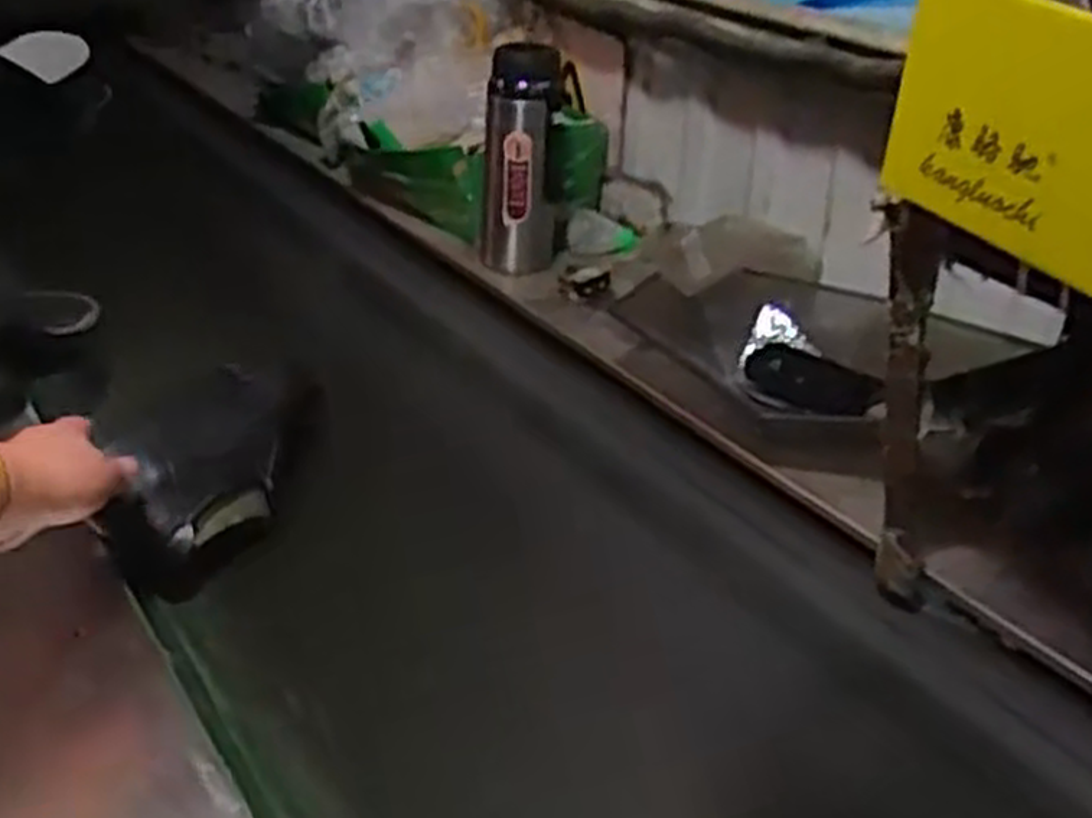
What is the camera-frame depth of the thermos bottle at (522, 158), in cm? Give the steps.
Opposite edges: (529, 41), (513, 276)
Physical span across the view ~ 24.2 cm
Apparent span = sqrt((529 - 513)**2 + (276 - 41)**2) = 236 px
Focal length ~ 1110 px
Distance from the camera = focal length * physical span / apparent span = 1110 * 24.2 / 236 = 113.8 cm
